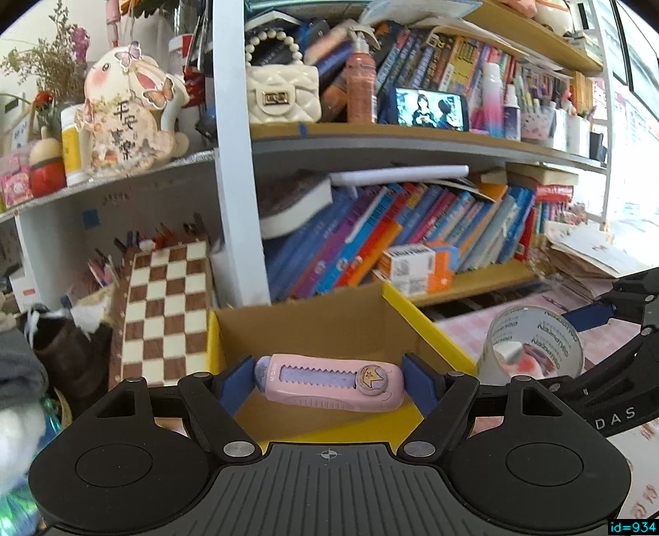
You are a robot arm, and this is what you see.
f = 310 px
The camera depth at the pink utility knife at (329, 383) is 13.5 centimeters.
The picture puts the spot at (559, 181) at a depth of 60.7 centimeters.
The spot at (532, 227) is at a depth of 62.2 centimeters.
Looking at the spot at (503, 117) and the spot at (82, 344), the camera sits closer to the spot at (82, 344).
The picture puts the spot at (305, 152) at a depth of 61.9 centimeters.
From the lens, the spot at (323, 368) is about 13.9 centimeters away.
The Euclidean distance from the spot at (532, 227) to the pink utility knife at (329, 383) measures 71.4 centimeters.
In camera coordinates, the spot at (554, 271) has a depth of 60.8 centimeters.
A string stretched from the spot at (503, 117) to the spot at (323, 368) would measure 58.3 centimeters.
